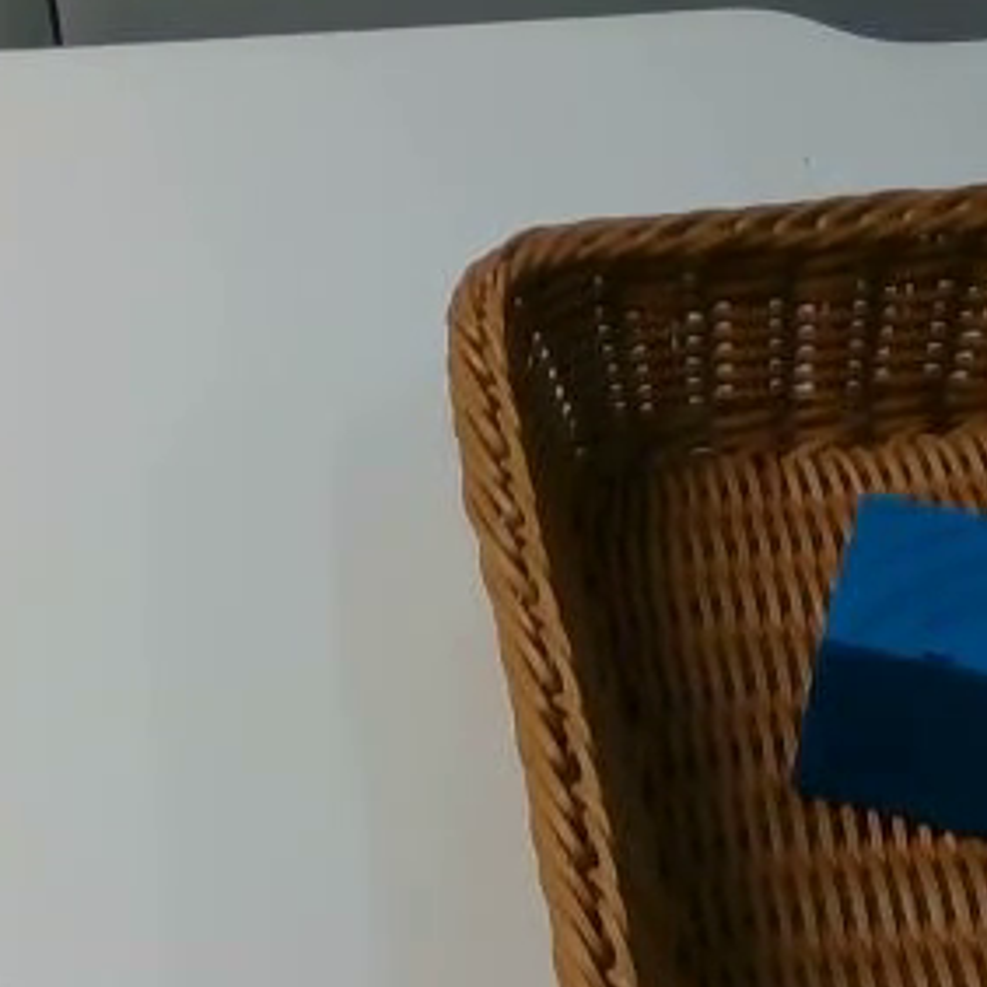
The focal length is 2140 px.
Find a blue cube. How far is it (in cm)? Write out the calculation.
Pixel: (950, 614)
Endpoints: (904, 816), (974, 516)
Size in pixels = sqrt((974 - 904)^2 + (816 - 516)^2) = 308 px
Actual size ≈ 7.0 cm
Depth = focal length * actual size / size in pixels = 2140 * 7.0 / 308 = 48.6 cm
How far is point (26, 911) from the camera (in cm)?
50.6
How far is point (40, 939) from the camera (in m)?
0.501
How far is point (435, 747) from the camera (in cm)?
53.6
